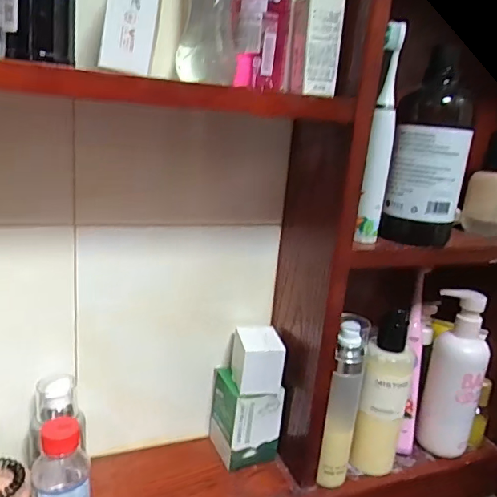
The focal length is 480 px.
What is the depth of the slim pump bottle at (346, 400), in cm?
46.3
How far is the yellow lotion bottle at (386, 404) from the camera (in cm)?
48.7
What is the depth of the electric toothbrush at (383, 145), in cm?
41.6
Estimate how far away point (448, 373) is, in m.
0.506
